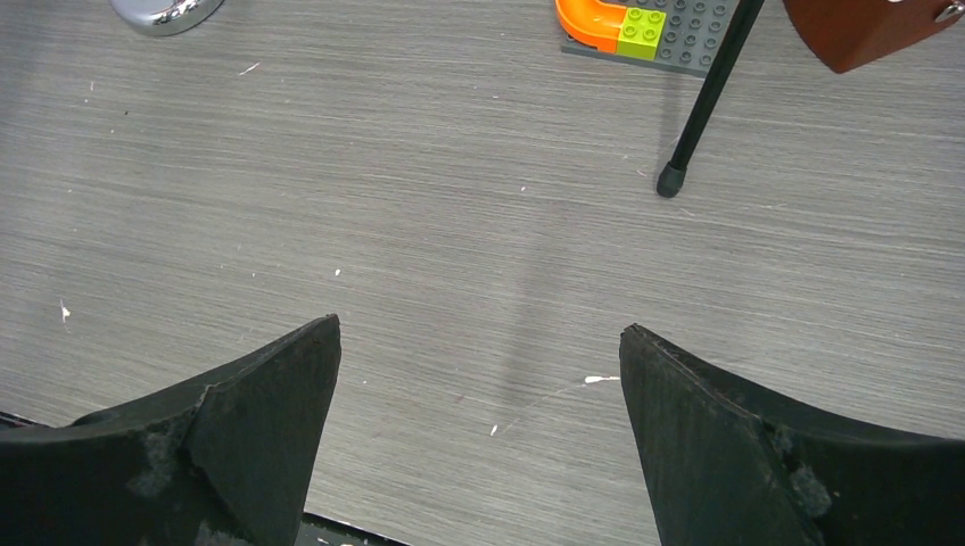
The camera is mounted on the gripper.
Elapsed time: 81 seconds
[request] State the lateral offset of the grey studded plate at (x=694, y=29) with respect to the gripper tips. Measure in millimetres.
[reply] right by 176
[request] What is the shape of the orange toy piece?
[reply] A curved bend
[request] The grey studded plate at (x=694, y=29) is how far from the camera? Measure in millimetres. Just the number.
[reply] 405
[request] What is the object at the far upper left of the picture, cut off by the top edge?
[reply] It is a shiny, silver-coloured object with a rounded edge, only partly in view.
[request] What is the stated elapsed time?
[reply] The stated elapsed time is 81 seconds.
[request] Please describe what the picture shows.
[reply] The picture shows a worn grey wood-grain surface between two dark gripper fingers, with a shiny metallic object, some toy building bricks, a thin black rod and a reddish-brown object along the top edge.
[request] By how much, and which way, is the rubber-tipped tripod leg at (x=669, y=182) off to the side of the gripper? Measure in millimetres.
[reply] right by 144
